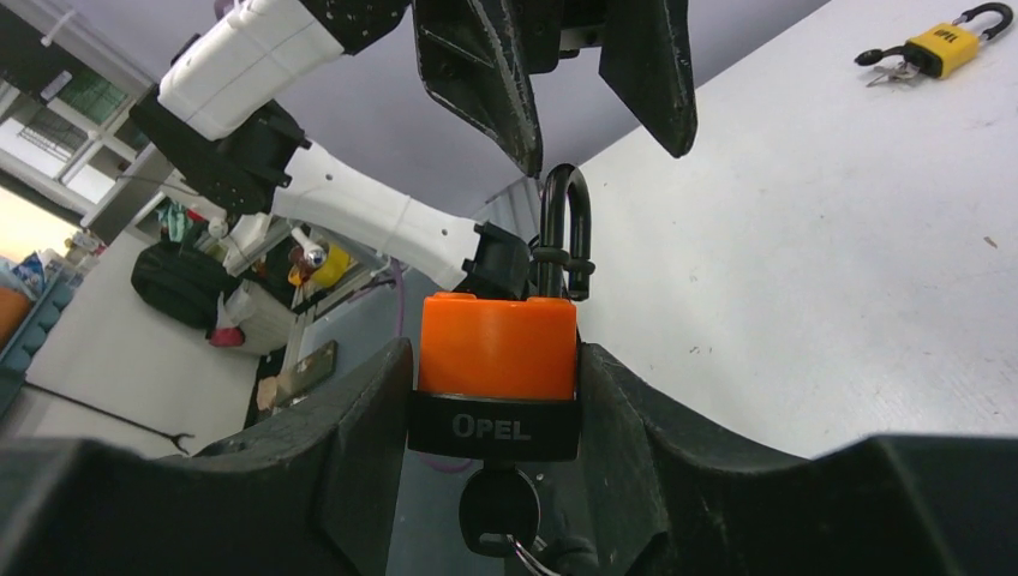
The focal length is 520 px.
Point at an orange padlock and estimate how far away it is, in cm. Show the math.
Position in the image: (495, 346)
Endpoints: (420, 343), (575, 350)
Apparent span = √((575 − 420)² + (350 − 343)²) = 155 px
Real span ≈ 4.1 cm
Distance from the camera = focal length × real span ÷ apparent span = 520 × 4.1 ÷ 155 = 13.8 cm
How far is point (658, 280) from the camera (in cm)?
57.1
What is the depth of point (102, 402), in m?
2.033
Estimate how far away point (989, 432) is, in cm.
34.0
